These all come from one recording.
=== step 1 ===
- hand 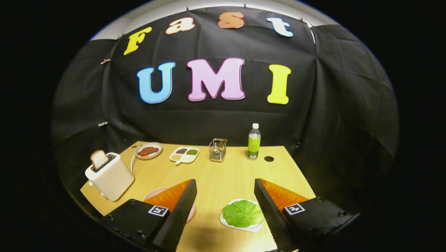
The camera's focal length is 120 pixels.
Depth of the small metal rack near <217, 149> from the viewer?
about 595 millimeters
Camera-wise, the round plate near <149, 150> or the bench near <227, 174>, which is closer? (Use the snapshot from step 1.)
the bench
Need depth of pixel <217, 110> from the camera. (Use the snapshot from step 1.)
about 784 millimeters
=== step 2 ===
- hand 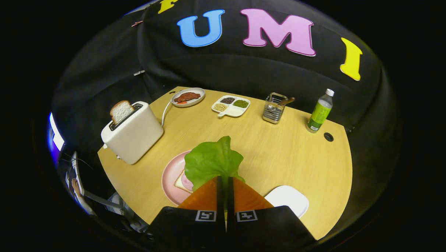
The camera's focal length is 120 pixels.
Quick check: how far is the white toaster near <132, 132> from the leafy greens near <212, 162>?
about 338 millimeters
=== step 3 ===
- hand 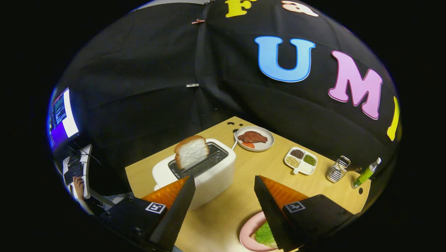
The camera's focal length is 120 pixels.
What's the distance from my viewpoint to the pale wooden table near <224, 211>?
about 275 millimeters
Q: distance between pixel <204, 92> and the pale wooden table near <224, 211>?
about 954 millimeters
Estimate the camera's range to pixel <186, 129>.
about 1056 millimeters
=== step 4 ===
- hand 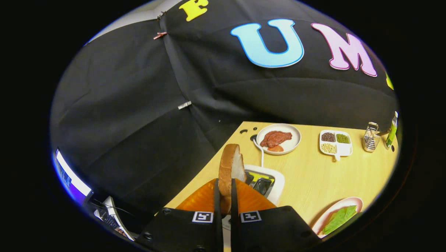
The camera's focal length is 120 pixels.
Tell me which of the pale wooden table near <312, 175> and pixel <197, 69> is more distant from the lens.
pixel <197, 69>
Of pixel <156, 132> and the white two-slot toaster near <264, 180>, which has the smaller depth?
the white two-slot toaster near <264, 180>
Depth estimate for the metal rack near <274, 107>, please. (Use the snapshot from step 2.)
about 426 millimeters
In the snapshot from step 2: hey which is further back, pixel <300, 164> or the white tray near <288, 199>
pixel <300, 164>
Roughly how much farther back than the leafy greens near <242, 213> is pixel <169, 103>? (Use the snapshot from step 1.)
about 504 millimeters
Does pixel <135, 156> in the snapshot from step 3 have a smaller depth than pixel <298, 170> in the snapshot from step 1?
no
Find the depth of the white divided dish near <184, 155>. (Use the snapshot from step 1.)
about 654 millimeters
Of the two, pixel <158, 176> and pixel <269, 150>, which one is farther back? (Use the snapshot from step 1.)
pixel <269, 150>
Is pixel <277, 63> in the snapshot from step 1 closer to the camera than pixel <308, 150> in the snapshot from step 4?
no
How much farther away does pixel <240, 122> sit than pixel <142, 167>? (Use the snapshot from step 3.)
about 386 millimeters
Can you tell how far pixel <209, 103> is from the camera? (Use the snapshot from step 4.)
about 870 millimeters
